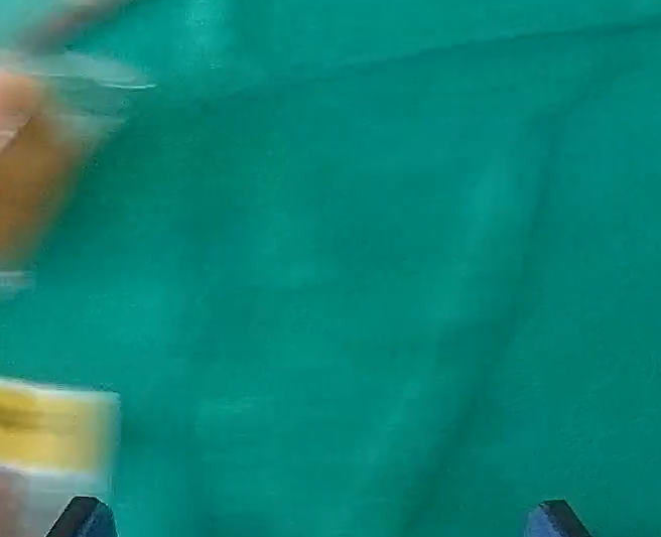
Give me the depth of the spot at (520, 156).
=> Around 17.8 cm
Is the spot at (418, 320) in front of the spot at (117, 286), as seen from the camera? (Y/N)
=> Y
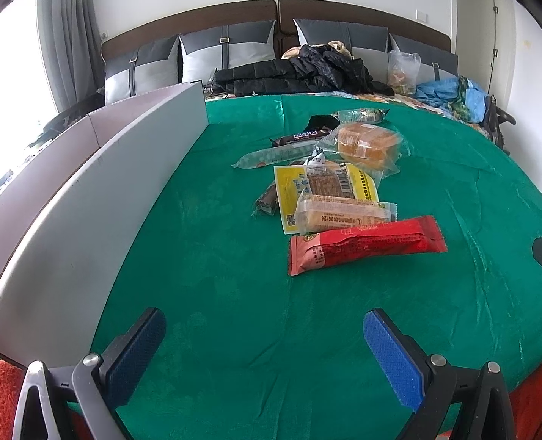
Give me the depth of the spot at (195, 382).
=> Around 12.4 cm
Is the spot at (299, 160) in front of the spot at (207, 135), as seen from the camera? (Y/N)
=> Y
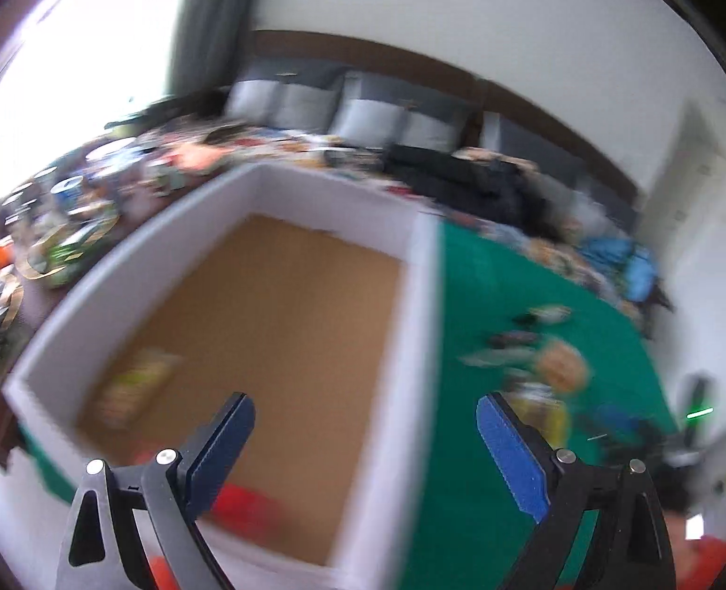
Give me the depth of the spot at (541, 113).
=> Around 107.4 cm
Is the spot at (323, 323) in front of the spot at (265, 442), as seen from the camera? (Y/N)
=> N
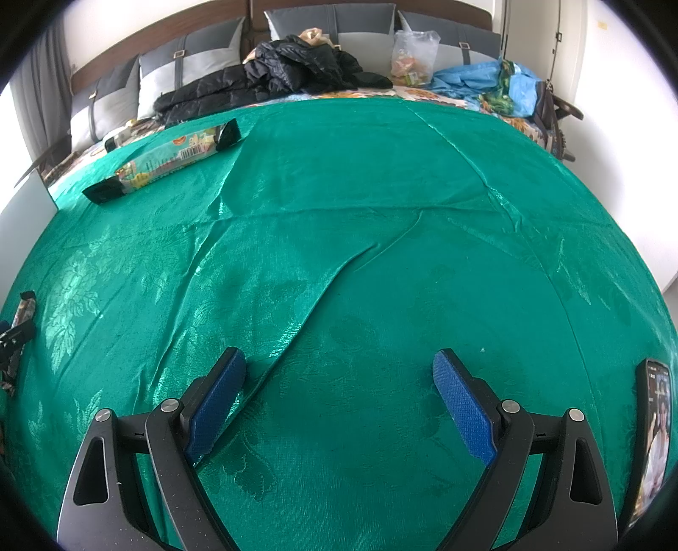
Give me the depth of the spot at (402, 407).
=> Around 9.9 cm
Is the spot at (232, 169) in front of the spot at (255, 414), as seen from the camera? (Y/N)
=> N
